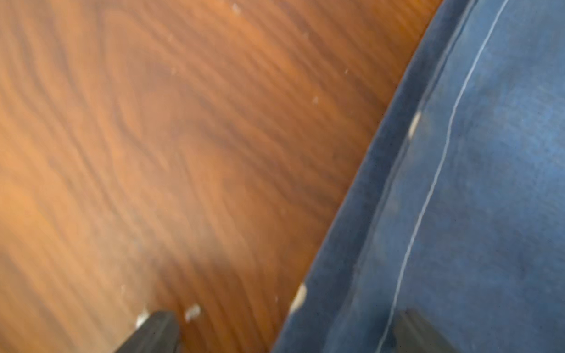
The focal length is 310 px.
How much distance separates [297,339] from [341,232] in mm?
37

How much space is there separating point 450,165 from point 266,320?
8.4cm

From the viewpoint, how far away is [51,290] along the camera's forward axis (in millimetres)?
103

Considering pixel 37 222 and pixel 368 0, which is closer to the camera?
pixel 37 222

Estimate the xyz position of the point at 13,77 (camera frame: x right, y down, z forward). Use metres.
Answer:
(-0.100, -0.034, 0.106)

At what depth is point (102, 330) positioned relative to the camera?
0.342 feet

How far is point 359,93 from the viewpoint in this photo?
124mm

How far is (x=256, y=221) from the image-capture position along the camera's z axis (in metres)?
0.114

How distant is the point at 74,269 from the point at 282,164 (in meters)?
0.081

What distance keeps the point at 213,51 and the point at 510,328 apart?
0.139 meters

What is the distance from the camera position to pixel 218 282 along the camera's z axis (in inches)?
4.37

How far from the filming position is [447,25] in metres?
0.124

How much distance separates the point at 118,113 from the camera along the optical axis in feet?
0.362

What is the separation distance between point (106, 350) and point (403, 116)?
130 millimetres

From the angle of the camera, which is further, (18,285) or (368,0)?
(368,0)

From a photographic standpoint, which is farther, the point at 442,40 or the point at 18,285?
the point at 442,40

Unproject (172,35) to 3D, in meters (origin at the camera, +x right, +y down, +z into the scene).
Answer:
(-0.043, -0.052, 0.116)

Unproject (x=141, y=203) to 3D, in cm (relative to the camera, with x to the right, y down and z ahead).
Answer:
(-5.1, 0.9, 10.9)

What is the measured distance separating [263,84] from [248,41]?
0.70 inches

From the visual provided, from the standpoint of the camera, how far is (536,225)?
4.50 inches

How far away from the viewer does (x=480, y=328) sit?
0.112 meters
